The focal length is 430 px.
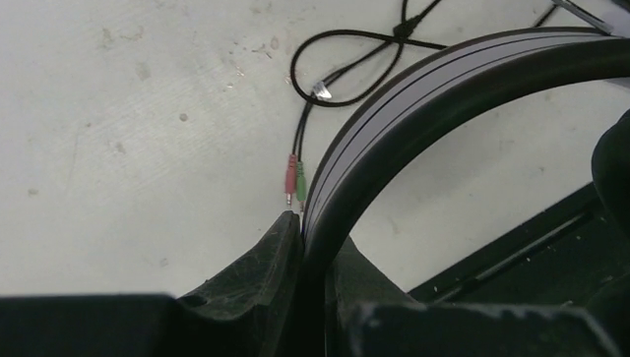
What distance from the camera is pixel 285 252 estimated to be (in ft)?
0.339

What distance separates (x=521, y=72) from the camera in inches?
3.19

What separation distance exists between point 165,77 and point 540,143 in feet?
1.155

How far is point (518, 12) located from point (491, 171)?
0.152 metres

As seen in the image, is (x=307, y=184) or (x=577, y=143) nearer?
(x=307, y=184)

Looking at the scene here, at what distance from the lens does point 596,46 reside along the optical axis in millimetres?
82

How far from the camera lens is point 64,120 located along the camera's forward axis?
35.6cm

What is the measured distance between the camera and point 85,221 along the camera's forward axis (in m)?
0.365

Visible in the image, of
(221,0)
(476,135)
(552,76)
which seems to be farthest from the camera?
(476,135)

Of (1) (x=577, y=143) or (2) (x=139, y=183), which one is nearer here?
(2) (x=139, y=183)

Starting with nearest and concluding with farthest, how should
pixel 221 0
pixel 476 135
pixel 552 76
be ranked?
pixel 552 76
pixel 221 0
pixel 476 135

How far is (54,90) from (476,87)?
14.51 inches

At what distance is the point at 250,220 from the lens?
0.381 m

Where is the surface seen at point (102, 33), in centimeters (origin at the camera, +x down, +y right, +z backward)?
(-11.9, -17.4, -35.3)

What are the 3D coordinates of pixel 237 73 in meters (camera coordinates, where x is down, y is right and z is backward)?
(-0.091, -0.066, -0.368)

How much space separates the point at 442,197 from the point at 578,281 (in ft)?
0.559

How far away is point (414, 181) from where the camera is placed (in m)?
0.394

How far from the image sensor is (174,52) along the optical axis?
36.0 cm

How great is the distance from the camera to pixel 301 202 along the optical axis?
382mm

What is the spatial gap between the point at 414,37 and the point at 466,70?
31.0cm

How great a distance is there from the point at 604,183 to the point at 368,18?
28.2cm

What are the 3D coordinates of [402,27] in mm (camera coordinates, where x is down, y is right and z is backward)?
(-136, 78, -377)

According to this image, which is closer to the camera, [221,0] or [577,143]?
[221,0]
